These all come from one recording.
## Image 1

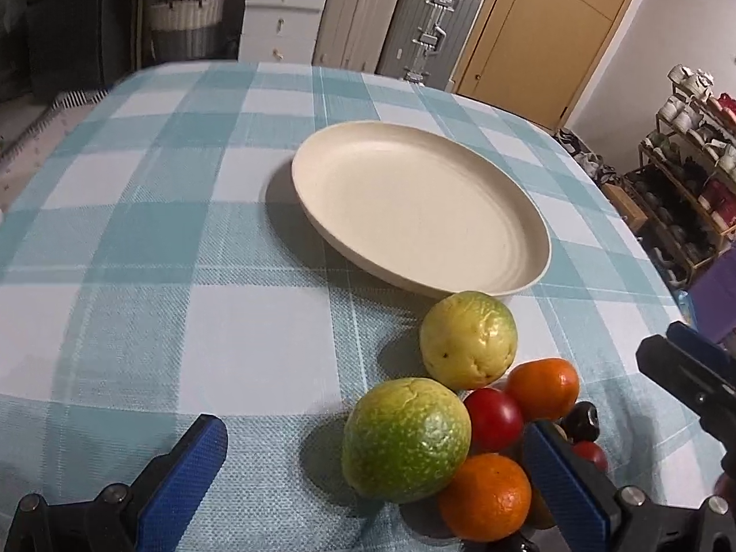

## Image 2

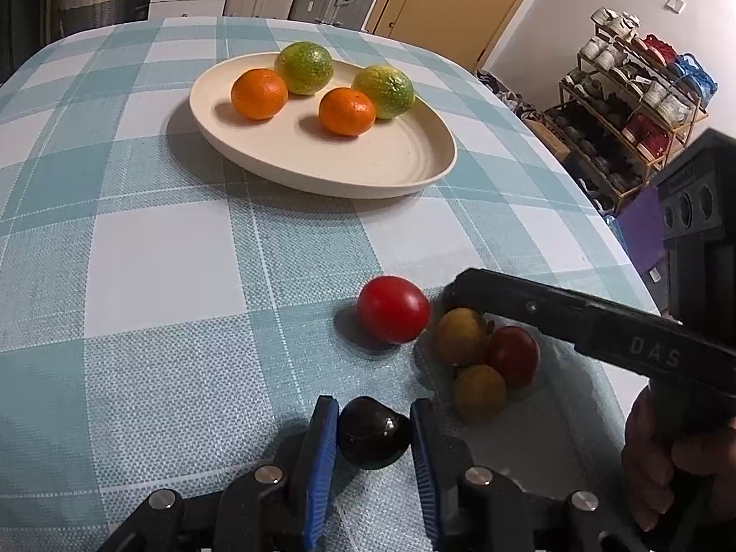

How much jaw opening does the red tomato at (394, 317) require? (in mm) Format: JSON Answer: {"result_mm": 35}
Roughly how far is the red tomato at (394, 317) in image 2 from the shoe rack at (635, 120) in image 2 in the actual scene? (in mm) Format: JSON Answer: {"result_mm": 1938}
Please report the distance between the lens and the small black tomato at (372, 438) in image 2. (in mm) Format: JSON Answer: {"result_mm": 119}
